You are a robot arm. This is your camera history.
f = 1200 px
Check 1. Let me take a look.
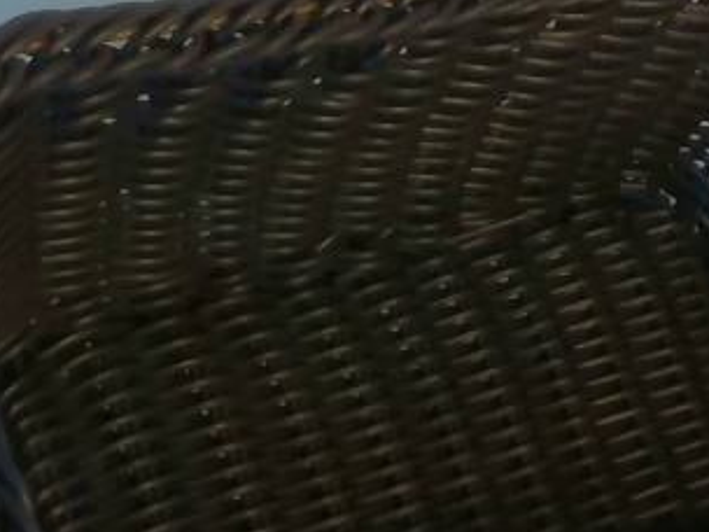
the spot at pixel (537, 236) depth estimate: 21.5 cm
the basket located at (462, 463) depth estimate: 20.3 cm
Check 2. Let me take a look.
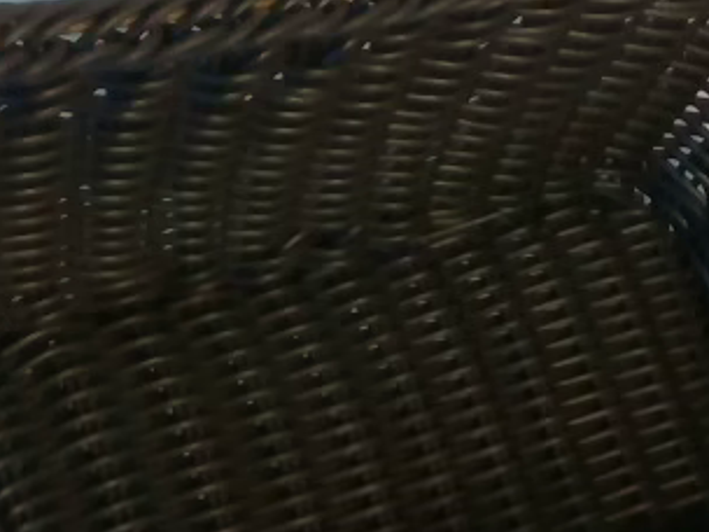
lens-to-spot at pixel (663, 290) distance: 22.1 cm
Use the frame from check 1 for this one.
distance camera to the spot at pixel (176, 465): 18.0 cm
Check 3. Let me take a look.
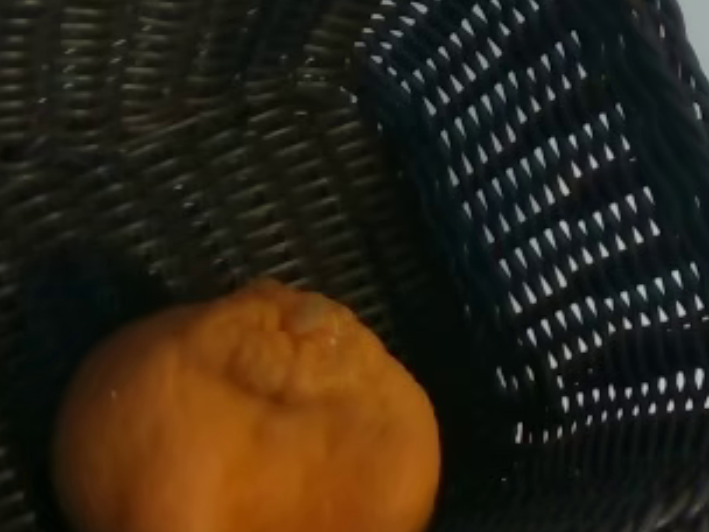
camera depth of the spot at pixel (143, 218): 20.1 cm
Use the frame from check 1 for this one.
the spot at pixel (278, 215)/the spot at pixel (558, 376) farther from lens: The spot at pixel (558, 376)
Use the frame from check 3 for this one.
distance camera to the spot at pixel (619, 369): 21.7 cm
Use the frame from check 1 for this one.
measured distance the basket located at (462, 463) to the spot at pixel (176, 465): 5.1 cm
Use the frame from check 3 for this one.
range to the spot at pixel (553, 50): 20.7 cm
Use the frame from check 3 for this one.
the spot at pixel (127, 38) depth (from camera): 18.4 cm
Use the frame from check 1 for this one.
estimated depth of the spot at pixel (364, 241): 19.6 cm
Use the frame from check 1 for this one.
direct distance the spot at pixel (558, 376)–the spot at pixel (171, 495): 7.4 cm
